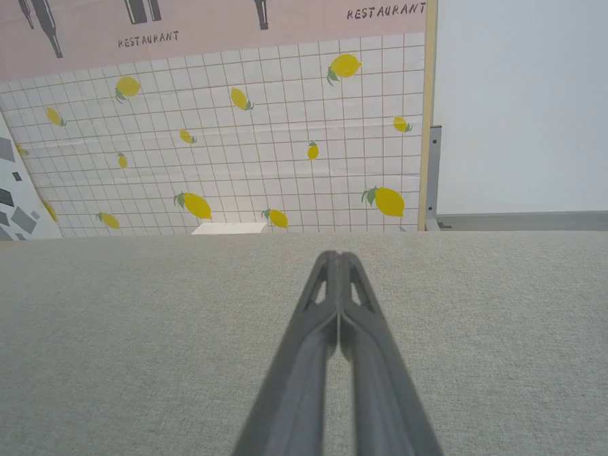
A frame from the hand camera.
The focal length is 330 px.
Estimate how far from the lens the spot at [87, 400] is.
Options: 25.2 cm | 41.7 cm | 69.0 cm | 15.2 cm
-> 25.2 cm
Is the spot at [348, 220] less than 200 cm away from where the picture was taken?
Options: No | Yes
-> Yes
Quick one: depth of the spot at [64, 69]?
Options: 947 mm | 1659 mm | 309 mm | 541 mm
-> 947 mm
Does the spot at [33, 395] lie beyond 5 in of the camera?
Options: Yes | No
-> Yes
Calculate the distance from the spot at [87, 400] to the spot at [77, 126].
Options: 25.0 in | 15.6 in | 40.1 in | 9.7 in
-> 40.1 in
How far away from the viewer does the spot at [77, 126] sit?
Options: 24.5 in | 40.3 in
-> 40.3 in
